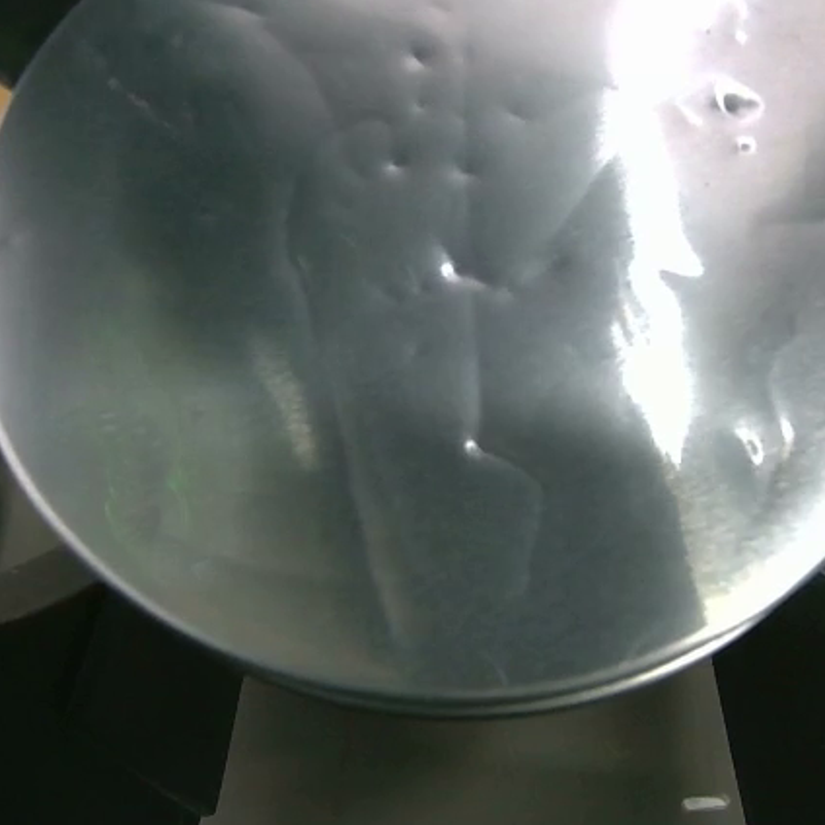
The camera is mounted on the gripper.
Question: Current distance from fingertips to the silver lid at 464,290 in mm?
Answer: 90 mm

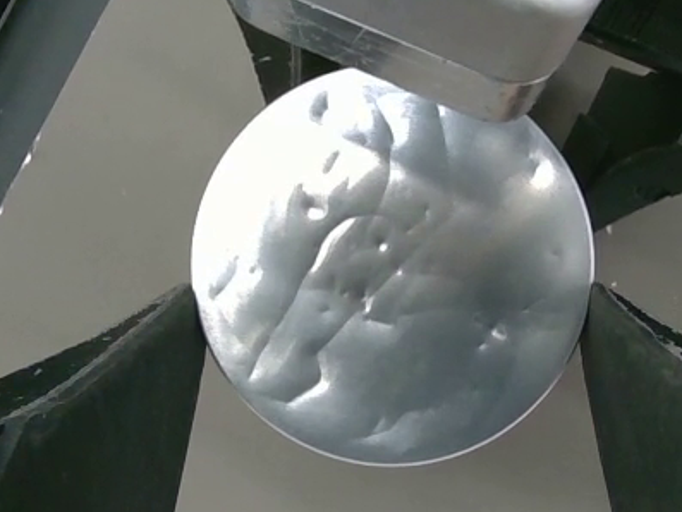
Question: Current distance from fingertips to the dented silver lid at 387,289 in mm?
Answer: 11 mm

